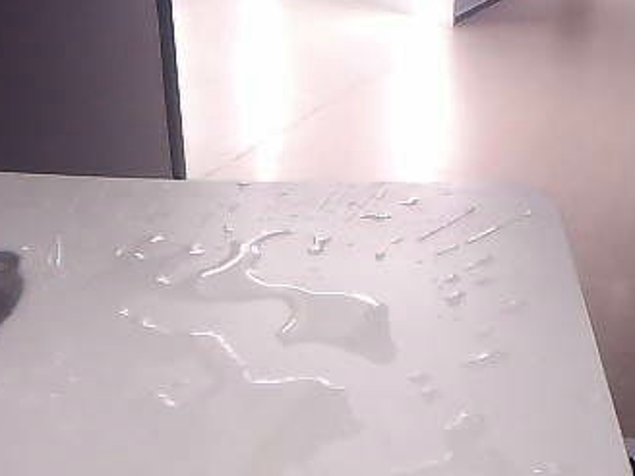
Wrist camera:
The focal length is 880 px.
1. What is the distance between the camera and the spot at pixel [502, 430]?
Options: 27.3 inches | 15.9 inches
15.9 inches
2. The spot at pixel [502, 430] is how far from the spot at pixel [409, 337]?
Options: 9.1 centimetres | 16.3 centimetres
9.1 centimetres
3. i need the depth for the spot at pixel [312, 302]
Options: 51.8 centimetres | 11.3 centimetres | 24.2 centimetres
51.8 centimetres
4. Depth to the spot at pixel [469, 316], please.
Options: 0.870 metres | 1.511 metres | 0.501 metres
0.501 metres
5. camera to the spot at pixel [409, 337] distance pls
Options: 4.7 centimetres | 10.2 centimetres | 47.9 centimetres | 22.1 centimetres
47.9 centimetres
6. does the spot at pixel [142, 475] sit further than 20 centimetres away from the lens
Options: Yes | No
Yes
